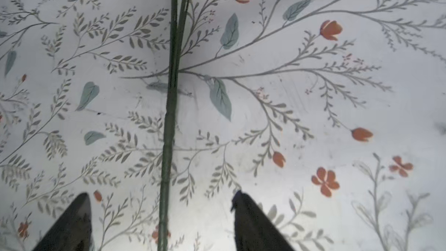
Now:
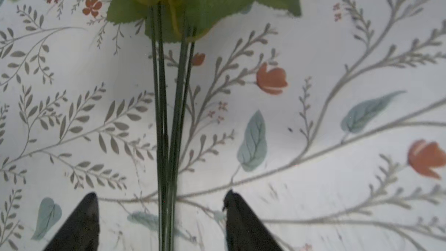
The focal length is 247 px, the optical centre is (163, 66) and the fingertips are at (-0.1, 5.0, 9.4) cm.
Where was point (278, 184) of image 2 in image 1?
[244, 54]
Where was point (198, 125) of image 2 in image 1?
[196, 25]
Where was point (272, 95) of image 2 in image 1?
[243, 4]
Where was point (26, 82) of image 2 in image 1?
[80, 10]
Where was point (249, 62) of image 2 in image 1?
out of view
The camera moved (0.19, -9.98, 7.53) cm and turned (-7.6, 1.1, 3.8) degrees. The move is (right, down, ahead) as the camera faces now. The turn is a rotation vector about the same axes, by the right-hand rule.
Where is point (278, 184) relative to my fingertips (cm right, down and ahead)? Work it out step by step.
Match in image 1: (244, 54)
Lens distortion: small
With the camera's turn undone = (244, 54) rotated by (7.6, -1.1, -3.8) degrees = (238, 16)
Parallax in y = 16 - 184 = -168 px
Pixels from centre = 16 - 66 = -50 px
Depth = (focal length * move down - pixels from centre * move ahead) / parallax = (247 * (-9.98) - (-50) * 7.53) / (-168) = (-2465.06 - (-376.5)) / (-168) = -2088.56 / (-168) = 12.4 cm
Right of the camera ≈ 5.8 cm
Down from the camera ≈ 5.6 cm
From the fingertips = (right, down, depth) - fingertips = (5.8, 5.6, 12.4) - (-0.1, 5.0, 9.4) = (5.9, 0.6, 3.0) cm
Would the fingertips close on that exact spot? no
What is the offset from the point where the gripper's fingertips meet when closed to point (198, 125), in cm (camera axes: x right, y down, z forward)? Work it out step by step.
Match in image 1: (196, 25)
Lens distortion: small
With the camera's turn undone = (196, 25) rotated by (7.6, -1.1, -3.8) degrees = (188, -12)
Parallax in y = -12 - 125 = -137 px
Pixels from centre = -12 - 66 = -78 px
Depth = (focal length * move down - pixels from centre * move ahead) / parallax = (247 * (-9.98) - (-78) * 7.53) / (-137) = (-2465.06 - (-587.34)) / (-137) = -1877.72 / (-137) = 13.7 cm
Right of the camera ≈ 1.9 cm
Down from the camera ≈ 3.1 cm
From the fingertips = (right, down, depth) - fingertips = (1.9, 3.1, 13.7) - (-0.1, 5.0, 9.4) = (2.0, -1.9, 4.3) cm
Would the fingertips close on that exact spot? no
